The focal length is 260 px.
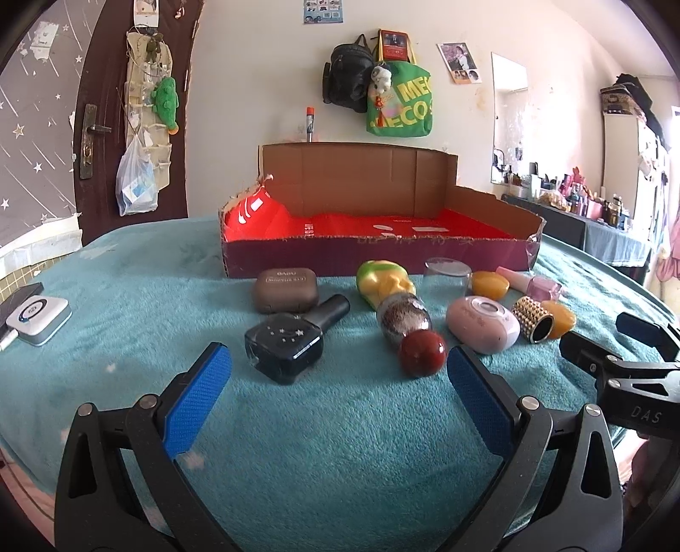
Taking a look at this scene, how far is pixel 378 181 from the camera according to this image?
1.509 feet

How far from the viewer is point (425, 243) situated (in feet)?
0.747

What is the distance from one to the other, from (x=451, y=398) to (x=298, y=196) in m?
0.414

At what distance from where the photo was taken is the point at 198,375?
7.9cm

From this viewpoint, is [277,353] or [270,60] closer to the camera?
[277,353]

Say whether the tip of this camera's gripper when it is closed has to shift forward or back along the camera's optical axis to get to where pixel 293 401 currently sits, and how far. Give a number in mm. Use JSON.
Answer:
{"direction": "back", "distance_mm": 19}

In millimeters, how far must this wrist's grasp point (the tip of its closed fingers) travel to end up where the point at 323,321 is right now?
27

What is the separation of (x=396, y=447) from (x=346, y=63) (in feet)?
3.984

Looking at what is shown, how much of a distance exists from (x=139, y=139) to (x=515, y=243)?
1190 millimetres

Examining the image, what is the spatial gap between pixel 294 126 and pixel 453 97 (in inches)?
34.70

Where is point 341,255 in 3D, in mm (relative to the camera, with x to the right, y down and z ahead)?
(4, -13, 229)

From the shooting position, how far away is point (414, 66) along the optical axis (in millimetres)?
916

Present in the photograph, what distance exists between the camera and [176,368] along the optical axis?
0.120 metres

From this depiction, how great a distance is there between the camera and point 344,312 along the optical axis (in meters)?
0.173

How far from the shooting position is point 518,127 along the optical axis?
1157 millimetres

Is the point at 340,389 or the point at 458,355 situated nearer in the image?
the point at 458,355

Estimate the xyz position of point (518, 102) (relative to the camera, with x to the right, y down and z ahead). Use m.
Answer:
(1.129, -1.058, 1.089)

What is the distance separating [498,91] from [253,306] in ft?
5.713

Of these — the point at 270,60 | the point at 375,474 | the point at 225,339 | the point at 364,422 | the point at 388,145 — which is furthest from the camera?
the point at 270,60

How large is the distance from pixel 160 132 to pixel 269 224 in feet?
3.399

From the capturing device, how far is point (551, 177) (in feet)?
4.032

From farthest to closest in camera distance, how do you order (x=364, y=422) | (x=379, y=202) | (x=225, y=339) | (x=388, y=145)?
(x=379, y=202) → (x=388, y=145) → (x=225, y=339) → (x=364, y=422)

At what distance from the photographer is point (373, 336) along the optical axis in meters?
0.162

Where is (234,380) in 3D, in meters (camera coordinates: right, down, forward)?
(-0.054, 0.057, 0.120)

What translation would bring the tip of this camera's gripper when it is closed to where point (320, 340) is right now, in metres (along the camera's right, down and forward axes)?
(-0.009, 0.002, 0.004)

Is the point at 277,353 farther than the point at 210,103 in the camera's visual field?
No

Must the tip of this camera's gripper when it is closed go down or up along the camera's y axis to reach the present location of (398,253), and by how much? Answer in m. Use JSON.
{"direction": "up", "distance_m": 0.050}
